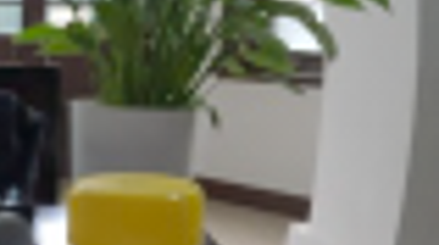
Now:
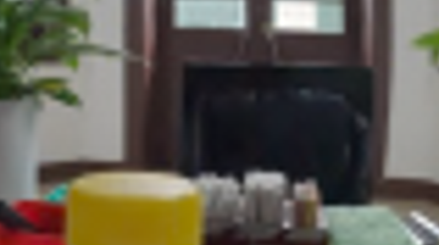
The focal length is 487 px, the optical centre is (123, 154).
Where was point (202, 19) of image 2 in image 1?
out of view
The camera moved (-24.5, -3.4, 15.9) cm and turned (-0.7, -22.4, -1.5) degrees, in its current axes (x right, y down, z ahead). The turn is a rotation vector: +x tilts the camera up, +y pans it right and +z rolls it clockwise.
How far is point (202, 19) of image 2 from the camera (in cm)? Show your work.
Match in image 1: out of view, so can't triangulate
Depth ≈ 358.4 cm
